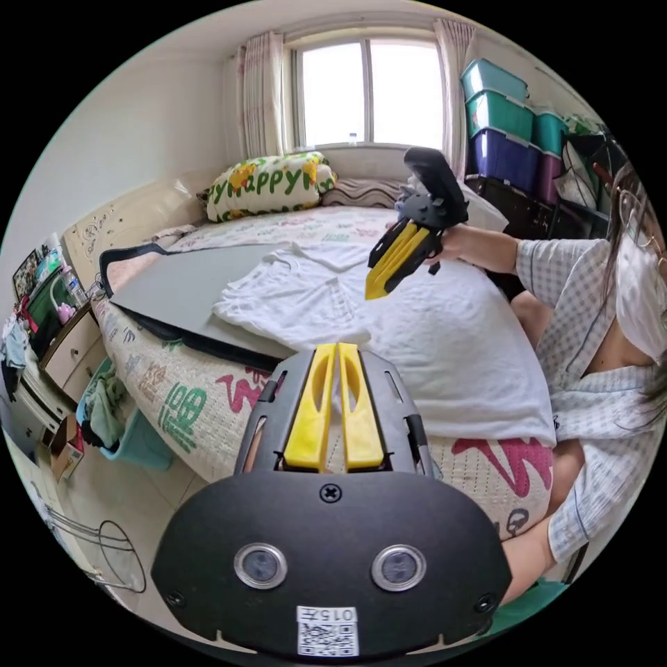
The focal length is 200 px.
### How much farther off is pixel [235, 212] than pixel [392, 442]?
Options: 288.8 centimeters | 175.8 centimeters | 474.3 centimeters | 107.0 centimeters
107.0 centimeters

### Would you say pixel [339, 269] is behind pixel [242, 187], depth-wise, from the camera's view?
Options: No | Yes
No

### Which one is more distant from the lens: pixel [396, 337] or pixel [444, 187]?
Options: pixel [396, 337] | pixel [444, 187]
pixel [396, 337]

### Straight-line distance, pixel [437, 319] to pixel [242, 187]?
Options: 150.0 centimeters | 90.3 centimeters
150.0 centimeters

### Work out how far pixel [392, 442] is from pixel [339, 269].
Options: 81.2 centimeters | 37.5 centimeters
37.5 centimeters

